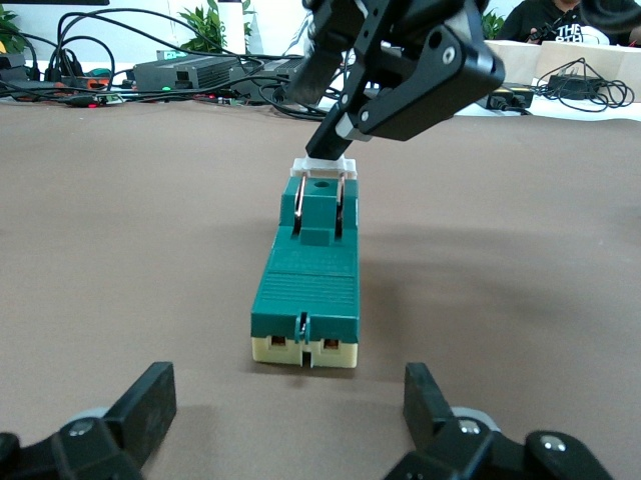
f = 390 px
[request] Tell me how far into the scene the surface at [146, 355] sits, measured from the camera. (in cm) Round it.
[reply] 17 cm
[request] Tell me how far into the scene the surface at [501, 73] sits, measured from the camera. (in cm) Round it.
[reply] 15 cm
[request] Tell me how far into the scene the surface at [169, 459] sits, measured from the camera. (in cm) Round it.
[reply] 13 cm
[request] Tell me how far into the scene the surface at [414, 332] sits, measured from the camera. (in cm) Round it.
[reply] 18 cm
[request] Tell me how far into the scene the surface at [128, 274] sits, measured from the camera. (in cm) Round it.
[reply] 22 cm
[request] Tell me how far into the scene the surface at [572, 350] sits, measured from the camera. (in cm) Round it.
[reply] 17 cm
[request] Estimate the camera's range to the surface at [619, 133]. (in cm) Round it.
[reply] 52 cm
